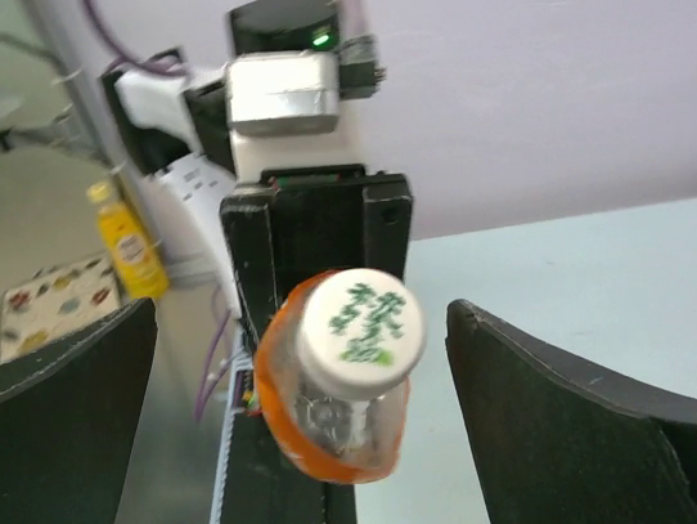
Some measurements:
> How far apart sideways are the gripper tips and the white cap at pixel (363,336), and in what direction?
Right: 1.5 cm
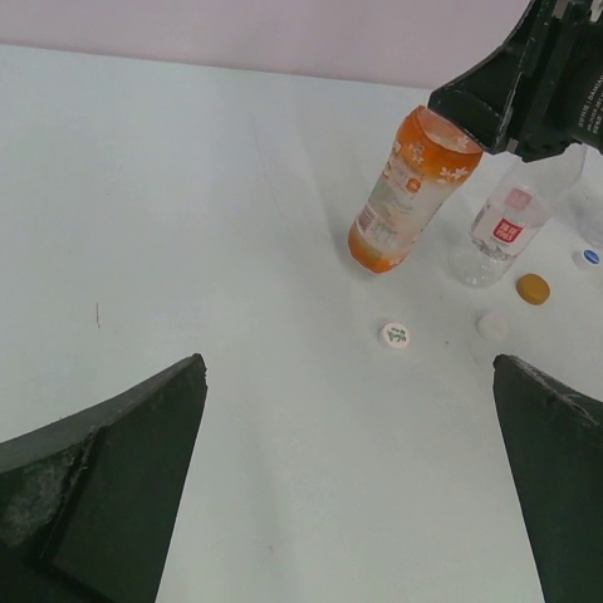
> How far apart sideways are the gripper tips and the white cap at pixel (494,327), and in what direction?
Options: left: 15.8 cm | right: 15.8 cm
right: 15.8 cm
